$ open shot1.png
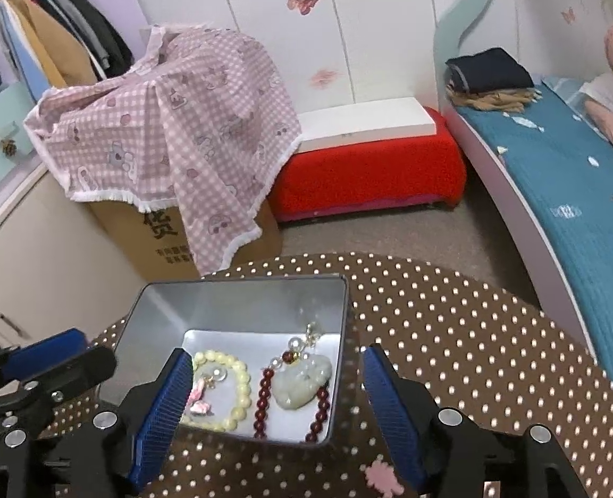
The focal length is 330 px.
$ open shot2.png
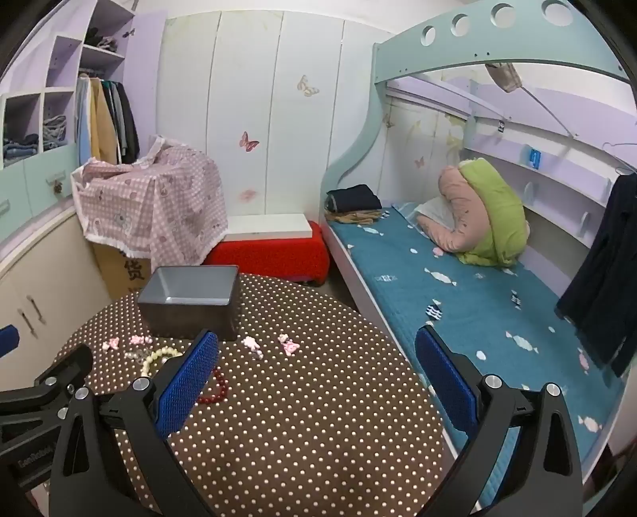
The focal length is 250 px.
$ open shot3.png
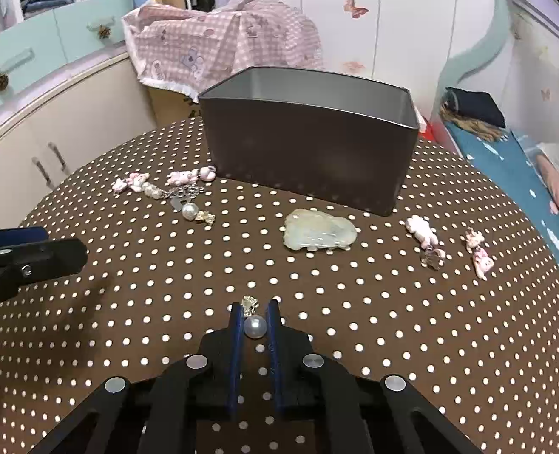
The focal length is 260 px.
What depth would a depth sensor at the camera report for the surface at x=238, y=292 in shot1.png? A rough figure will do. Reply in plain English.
Judging by eye, the surface at x=238, y=292 in shot1.png is 0.21 m from the camera.
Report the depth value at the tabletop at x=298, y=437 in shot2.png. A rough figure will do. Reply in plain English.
Measured from the camera, the tabletop at x=298, y=437 in shot2.png is 0.21 m away.
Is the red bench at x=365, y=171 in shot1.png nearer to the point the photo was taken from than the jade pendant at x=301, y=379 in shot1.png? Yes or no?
No.
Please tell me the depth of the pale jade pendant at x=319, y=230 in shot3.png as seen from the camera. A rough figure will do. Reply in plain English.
Measured from the camera, the pale jade pendant at x=319, y=230 in shot3.png is 0.16 m away.
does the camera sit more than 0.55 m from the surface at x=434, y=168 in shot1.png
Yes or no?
Yes.
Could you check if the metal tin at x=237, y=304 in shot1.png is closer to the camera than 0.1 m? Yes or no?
No.
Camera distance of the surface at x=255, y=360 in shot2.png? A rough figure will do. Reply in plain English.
The surface at x=255, y=360 in shot2.png is at a depth of 0.30 m.
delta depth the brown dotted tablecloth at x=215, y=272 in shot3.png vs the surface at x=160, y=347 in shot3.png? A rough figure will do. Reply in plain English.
With the surface at x=160, y=347 in shot3.png set to zero depth, the brown dotted tablecloth at x=215, y=272 in shot3.png sits at 0.03 m.
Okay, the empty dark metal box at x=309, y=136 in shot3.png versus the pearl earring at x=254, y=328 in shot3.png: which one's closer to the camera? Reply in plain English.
Of the empty dark metal box at x=309, y=136 in shot3.png and the pearl earring at x=254, y=328 in shot3.png, the lower depth value goes to the pearl earring.
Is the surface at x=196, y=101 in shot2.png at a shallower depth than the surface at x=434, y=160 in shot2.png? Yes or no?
Yes.
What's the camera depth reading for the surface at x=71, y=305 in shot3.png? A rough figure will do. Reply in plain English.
The camera sees the surface at x=71, y=305 in shot3.png at a depth of 0.13 m.
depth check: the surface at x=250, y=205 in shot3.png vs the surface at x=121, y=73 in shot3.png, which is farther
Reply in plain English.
Comparing how far the surface at x=250, y=205 in shot3.png and the surface at x=121, y=73 in shot3.png are from the camera, the farther is the surface at x=121, y=73 in shot3.png.
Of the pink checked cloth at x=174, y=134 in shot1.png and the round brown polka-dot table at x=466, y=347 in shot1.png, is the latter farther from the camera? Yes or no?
No.
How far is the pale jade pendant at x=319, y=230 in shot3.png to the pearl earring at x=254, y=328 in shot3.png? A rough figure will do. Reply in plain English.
Measured point to point, the pale jade pendant at x=319, y=230 in shot3.png and the pearl earring at x=254, y=328 in shot3.png are 0.07 m apart.
